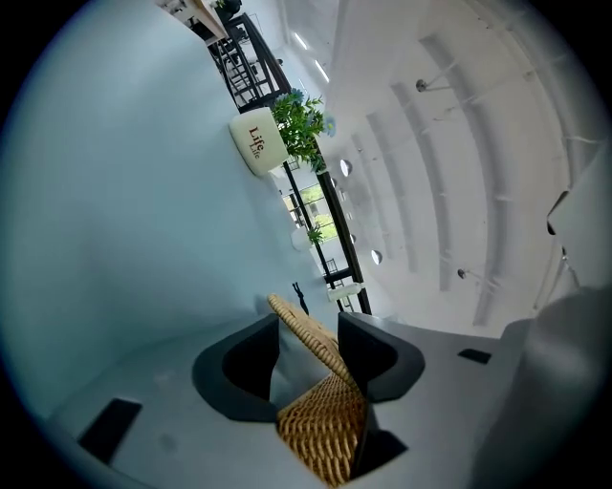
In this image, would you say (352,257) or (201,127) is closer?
(201,127)

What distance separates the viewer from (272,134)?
0.207 meters

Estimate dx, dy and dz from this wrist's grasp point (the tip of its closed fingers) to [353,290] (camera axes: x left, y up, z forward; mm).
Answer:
(-234, -197, 631)

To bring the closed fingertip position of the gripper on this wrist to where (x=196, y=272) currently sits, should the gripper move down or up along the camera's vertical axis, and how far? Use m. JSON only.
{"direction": "up", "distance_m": 0.034}

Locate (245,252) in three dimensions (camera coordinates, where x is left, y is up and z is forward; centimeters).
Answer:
(7.0, -0.9, 15.3)

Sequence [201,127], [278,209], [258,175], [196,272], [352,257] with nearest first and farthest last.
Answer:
[196,272] → [201,127] → [258,175] → [278,209] → [352,257]

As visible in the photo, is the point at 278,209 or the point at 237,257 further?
the point at 278,209

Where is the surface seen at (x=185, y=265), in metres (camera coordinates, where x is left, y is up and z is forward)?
(0.078, -0.014, 0.075)

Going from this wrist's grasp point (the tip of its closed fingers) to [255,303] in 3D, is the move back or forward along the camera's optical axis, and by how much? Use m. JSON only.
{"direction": "forward", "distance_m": 0.027}

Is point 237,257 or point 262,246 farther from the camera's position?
point 262,246

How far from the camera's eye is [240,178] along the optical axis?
19.7cm

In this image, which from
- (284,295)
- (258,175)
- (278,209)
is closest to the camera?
(284,295)

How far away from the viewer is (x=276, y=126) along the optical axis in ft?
0.665

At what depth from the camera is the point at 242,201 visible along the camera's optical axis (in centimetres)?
18.3

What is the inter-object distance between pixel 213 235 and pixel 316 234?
0.300 meters

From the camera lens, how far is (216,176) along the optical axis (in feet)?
0.449

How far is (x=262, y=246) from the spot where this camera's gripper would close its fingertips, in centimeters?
12.7

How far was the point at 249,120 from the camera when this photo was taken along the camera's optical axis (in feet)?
0.617

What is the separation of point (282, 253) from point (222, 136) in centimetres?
22.6

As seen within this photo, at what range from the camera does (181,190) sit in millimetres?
85

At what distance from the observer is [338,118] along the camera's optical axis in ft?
11.039

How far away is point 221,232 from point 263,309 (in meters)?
0.091

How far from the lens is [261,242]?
203mm

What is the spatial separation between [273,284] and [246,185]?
157 mm

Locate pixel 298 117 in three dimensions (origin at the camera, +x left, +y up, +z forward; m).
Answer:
(0.016, 0.216, 0.200)

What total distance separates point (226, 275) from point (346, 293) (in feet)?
2.405

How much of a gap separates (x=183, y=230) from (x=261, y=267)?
4.24 inches
